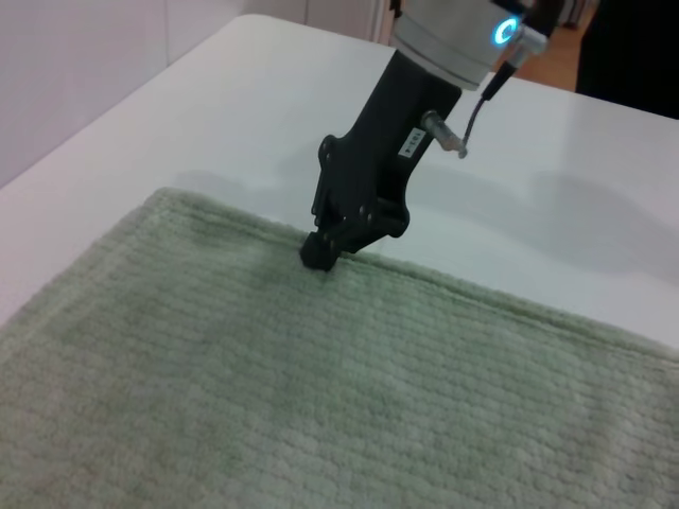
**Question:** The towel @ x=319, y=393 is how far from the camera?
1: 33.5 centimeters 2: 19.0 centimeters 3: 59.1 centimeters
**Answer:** 1: 33.5 centimeters

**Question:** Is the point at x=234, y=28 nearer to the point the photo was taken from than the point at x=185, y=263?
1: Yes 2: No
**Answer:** 2: No

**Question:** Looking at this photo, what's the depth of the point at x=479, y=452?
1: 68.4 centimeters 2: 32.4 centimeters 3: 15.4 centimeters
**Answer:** 2: 32.4 centimeters

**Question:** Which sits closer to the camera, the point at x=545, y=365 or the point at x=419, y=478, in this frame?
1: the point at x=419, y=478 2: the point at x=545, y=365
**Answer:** 1: the point at x=419, y=478

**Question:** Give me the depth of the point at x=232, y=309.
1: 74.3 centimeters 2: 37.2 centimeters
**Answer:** 2: 37.2 centimeters

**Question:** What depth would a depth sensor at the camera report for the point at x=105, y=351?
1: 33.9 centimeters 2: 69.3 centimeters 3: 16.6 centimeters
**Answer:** 1: 33.9 centimeters

